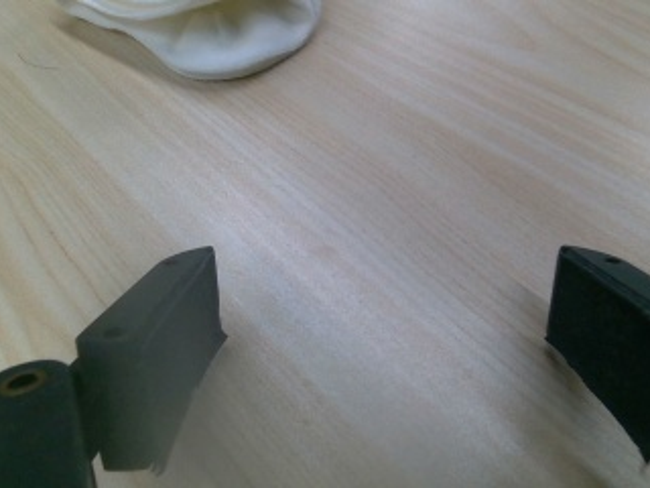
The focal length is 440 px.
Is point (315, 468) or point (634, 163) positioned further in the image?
point (634, 163)

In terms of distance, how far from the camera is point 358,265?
0.115m

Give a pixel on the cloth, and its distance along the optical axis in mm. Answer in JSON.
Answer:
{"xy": [210, 31], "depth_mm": 148}

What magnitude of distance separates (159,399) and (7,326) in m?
0.074

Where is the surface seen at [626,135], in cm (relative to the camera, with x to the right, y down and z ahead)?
(9.1, -3.3, 12.8)

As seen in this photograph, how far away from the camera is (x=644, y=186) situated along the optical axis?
0.120 meters

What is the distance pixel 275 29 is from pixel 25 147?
90 millimetres

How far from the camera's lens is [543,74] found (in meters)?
0.143

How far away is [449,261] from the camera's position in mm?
113

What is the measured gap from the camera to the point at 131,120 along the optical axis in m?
0.146

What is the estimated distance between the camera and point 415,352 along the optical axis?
4.05 inches

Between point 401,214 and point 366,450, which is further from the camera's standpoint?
point 401,214

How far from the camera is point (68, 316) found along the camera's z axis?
11.5cm

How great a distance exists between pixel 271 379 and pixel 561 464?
2.55 inches

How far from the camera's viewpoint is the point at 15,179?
0.138 metres

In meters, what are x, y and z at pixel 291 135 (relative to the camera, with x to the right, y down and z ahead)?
(-0.010, -0.034, 0.138)

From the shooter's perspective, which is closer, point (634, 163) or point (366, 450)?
point (366, 450)

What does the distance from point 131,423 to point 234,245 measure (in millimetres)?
62
